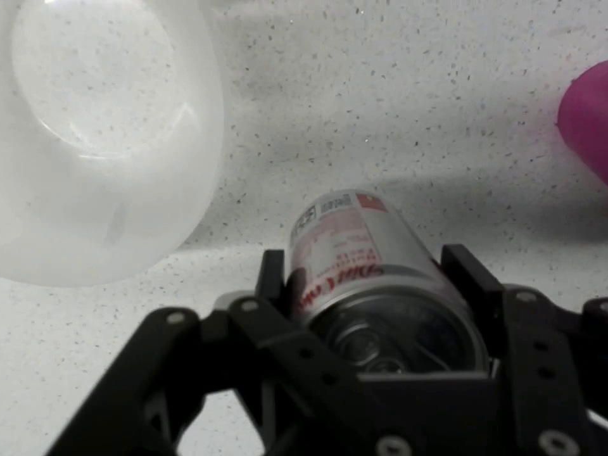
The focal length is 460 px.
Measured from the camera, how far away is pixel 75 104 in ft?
0.921

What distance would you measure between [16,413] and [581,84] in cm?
50.3

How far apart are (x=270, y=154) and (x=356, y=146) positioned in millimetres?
54

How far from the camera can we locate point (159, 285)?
1.124 feet

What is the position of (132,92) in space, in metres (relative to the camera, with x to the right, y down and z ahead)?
(-0.105, -0.083, 0.279)

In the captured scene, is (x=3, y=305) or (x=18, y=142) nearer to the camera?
(x=18, y=142)

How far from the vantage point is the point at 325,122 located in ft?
0.937

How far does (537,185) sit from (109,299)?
1.017ft

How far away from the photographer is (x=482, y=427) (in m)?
0.086

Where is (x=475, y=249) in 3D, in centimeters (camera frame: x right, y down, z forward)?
(11.5, 1.4, 31.9)

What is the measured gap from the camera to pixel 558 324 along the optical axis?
0.119 metres

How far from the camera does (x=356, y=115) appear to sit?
0.284 meters

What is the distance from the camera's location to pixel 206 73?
273 mm

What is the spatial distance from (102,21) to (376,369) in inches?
9.82

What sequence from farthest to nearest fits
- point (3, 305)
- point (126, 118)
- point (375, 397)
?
point (3, 305), point (126, 118), point (375, 397)

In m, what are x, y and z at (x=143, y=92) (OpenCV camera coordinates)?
(-0.098, -0.083, 0.278)

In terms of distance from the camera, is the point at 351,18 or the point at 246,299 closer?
the point at 246,299

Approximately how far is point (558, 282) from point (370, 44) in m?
0.205

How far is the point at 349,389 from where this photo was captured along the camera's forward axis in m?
0.086

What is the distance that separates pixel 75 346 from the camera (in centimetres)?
37.2

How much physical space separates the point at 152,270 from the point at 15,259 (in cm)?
11.0

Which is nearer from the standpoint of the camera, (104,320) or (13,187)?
(13,187)

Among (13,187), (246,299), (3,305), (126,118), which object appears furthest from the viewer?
(3,305)
